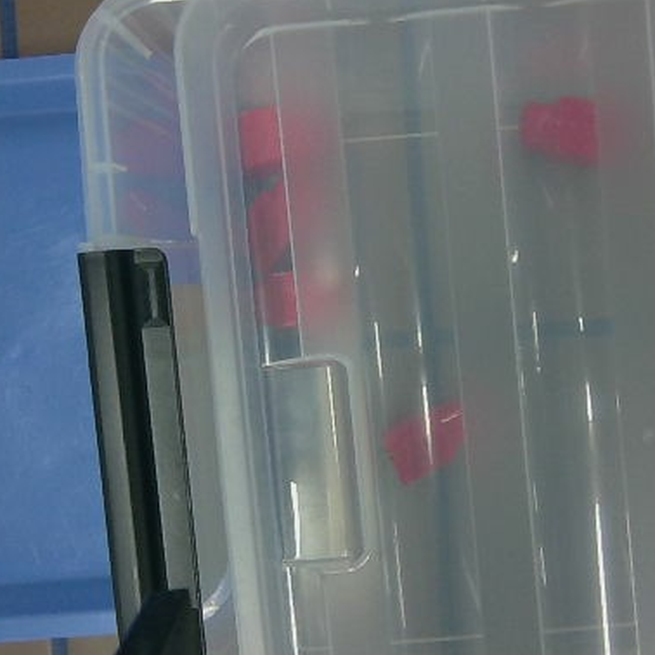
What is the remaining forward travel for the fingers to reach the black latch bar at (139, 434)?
Looks like 138 mm.
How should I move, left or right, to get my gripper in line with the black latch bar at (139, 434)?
My answer: left.
